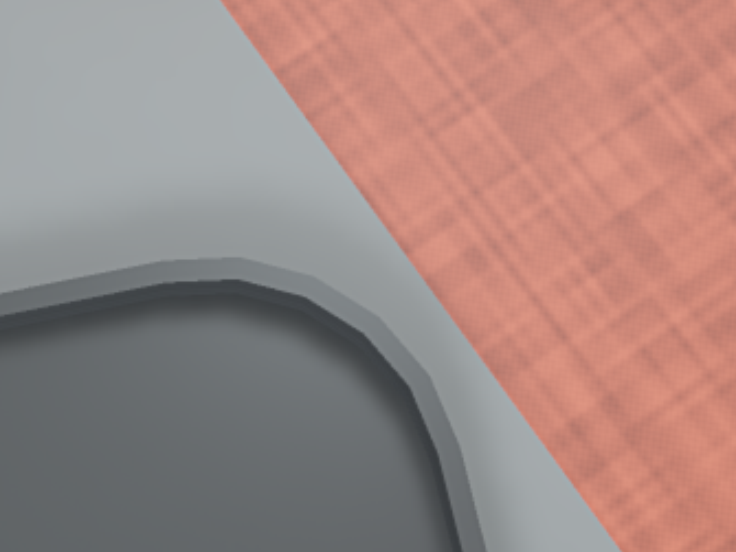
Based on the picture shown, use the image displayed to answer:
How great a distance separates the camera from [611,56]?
20.66 inches

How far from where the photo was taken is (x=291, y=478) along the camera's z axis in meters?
0.486

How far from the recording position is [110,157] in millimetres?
505

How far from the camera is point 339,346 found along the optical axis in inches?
19.48

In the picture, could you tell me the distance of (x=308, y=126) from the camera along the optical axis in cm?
51.2
